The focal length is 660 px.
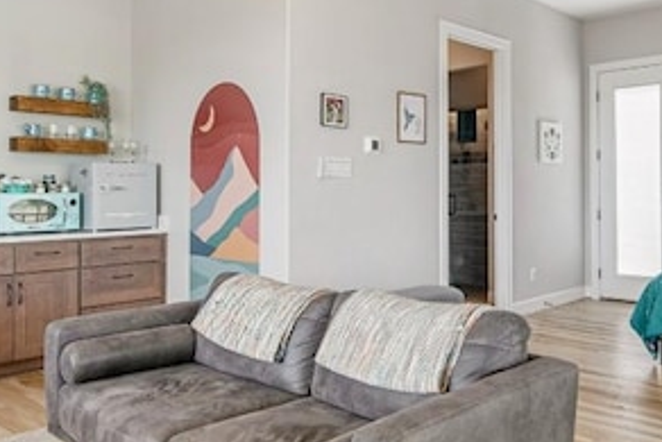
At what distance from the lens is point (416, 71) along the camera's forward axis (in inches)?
187

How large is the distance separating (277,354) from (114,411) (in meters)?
0.57

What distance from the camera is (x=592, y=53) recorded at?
6277mm

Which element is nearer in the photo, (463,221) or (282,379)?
(282,379)

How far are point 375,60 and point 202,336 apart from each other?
7.61ft

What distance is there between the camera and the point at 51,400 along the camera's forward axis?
9.71 feet

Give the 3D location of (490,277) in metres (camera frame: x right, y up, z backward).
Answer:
(1.43, -0.49, -5.63)

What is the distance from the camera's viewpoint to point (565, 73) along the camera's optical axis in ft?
20.2

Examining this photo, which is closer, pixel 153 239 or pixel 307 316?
pixel 307 316

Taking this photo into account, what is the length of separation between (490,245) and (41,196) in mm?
3392

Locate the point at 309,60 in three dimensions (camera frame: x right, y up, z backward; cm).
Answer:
(-10, 100, -409)

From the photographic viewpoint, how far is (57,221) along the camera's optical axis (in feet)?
16.3

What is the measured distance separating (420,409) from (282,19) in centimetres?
295

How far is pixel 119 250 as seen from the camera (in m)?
4.98

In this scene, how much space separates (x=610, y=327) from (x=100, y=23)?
4711 mm

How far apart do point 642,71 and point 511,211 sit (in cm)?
203

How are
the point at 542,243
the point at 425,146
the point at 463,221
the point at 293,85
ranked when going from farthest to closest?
the point at 463,221
the point at 542,243
the point at 425,146
the point at 293,85

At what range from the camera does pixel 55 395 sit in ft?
9.57

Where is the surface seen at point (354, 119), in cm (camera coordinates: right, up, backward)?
(19, 68, -436)

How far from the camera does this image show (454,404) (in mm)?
1691

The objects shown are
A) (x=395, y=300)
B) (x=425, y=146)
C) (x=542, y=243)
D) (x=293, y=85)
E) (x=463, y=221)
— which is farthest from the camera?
(x=463, y=221)

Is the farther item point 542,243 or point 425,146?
point 542,243

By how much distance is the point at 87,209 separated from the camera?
504 centimetres
